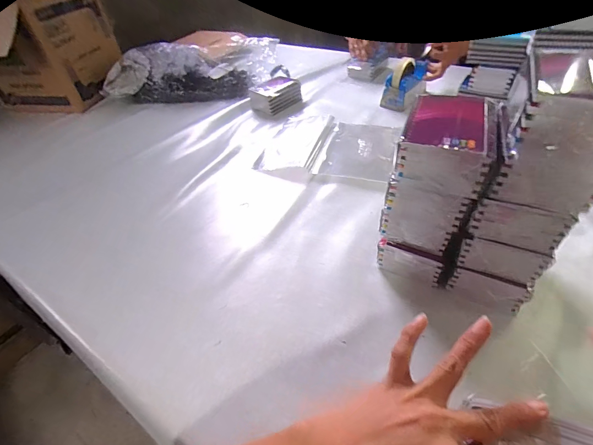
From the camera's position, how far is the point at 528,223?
0.339 meters

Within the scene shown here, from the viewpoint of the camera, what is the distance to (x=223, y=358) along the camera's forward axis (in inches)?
15.93

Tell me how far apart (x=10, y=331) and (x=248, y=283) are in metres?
1.194

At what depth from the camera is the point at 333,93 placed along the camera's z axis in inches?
37.47

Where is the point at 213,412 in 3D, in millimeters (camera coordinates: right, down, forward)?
(-95, 219, 363)

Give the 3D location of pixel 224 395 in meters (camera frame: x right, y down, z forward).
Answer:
(-0.086, 0.206, 0.376)

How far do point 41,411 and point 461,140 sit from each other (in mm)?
1632

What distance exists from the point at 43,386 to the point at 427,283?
4.916ft

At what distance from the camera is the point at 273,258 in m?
0.517

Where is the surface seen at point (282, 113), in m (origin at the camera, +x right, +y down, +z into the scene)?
(-0.040, -0.310, 0.893)

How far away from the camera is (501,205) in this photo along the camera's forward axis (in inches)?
13.38

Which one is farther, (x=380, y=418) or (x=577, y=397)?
(x=577, y=397)

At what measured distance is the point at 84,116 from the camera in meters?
0.903

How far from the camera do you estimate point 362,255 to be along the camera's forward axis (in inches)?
20.60

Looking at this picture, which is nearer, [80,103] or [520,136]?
[520,136]

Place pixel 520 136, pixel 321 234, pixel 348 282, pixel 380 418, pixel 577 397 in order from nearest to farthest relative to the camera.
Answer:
1. pixel 380 418
2. pixel 520 136
3. pixel 577 397
4. pixel 348 282
5. pixel 321 234

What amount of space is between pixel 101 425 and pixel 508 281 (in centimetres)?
150.3

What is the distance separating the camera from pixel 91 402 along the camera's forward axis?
1200 mm

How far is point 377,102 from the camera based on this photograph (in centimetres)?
88.9

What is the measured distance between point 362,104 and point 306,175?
365 mm

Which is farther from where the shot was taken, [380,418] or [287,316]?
[287,316]

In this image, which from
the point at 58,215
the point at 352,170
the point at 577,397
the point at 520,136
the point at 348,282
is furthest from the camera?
the point at 58,215

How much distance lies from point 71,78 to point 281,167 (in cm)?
69.4
